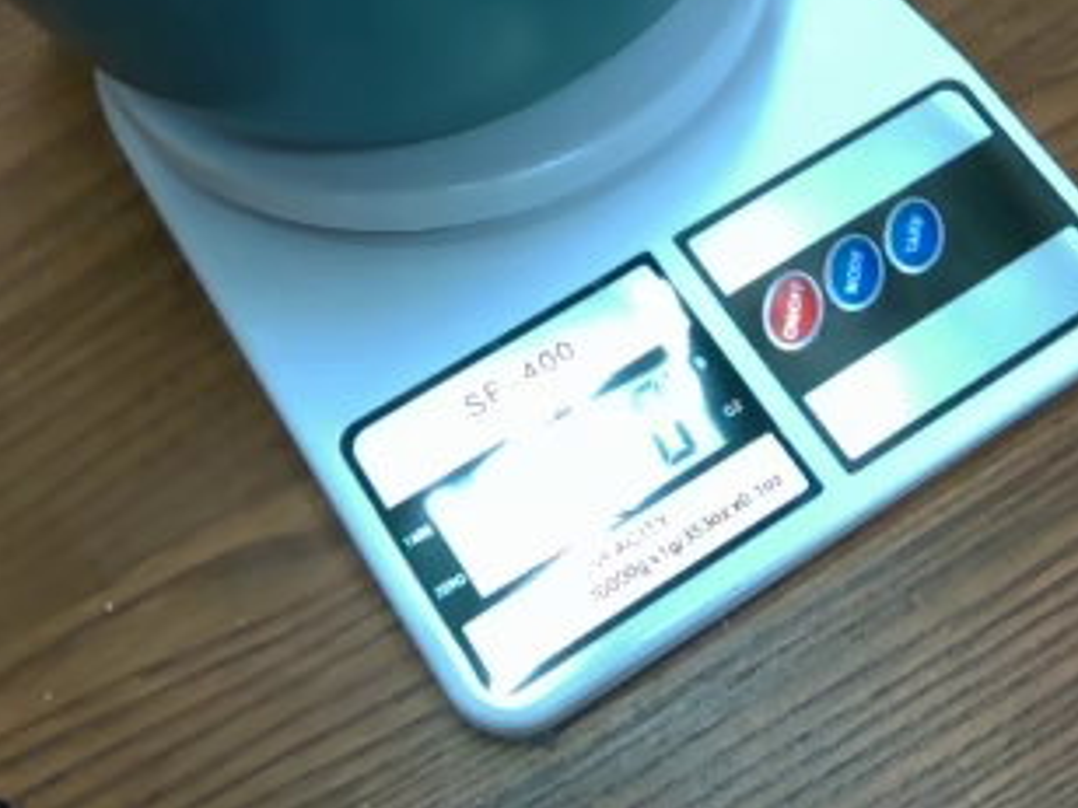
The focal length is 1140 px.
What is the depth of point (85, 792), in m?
0.202
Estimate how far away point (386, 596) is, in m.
0.196
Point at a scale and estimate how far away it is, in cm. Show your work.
Pixel: (645, 320)
Edges: (287, 426), (932, 32)
Apparent size = sqrt((932 - 287)^2 + (426 - 32)^2) = 756 px
Physical size: about 14.9 cm
Depth = focal length * physical size / apparent size = 1140 * 14.9 / 756 = 22.5 cm
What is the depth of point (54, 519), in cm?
22.4
